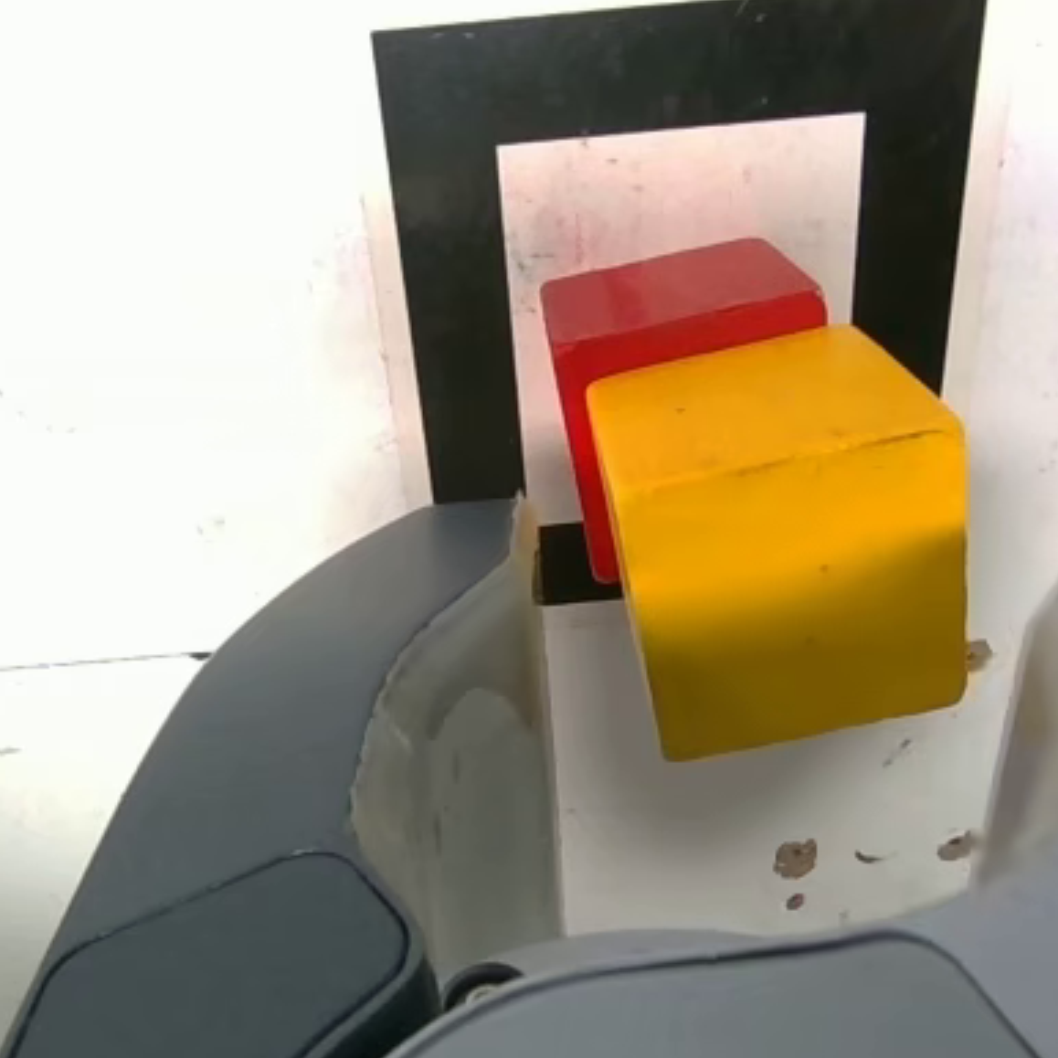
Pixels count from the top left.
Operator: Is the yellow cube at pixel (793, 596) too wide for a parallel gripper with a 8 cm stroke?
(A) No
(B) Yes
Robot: A
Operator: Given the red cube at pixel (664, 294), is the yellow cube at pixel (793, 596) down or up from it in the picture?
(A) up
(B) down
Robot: B
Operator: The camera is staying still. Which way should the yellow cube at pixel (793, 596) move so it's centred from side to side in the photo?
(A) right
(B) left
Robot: B
